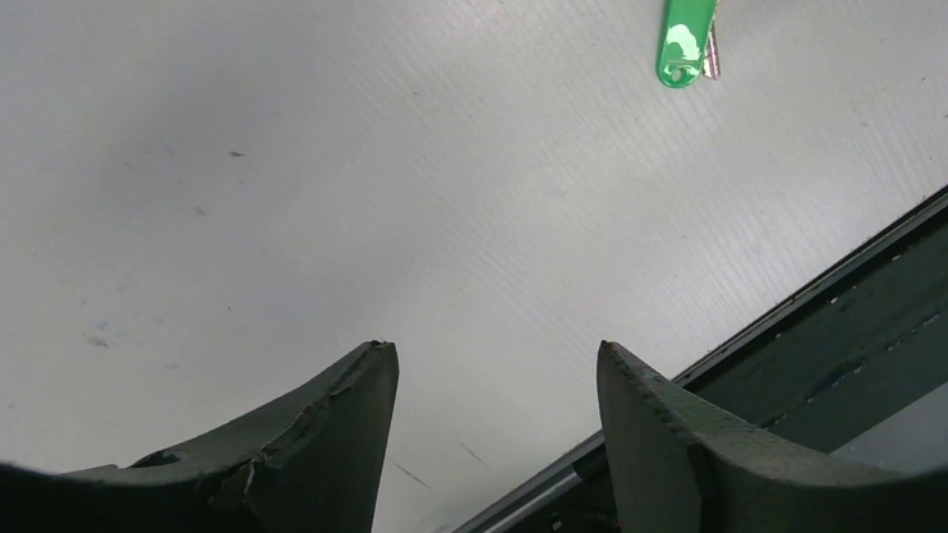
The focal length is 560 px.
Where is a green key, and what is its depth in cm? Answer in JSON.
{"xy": [686, 36], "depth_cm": 25.7}
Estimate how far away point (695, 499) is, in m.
0.074
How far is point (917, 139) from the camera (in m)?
0.304
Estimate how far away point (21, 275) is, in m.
0.275
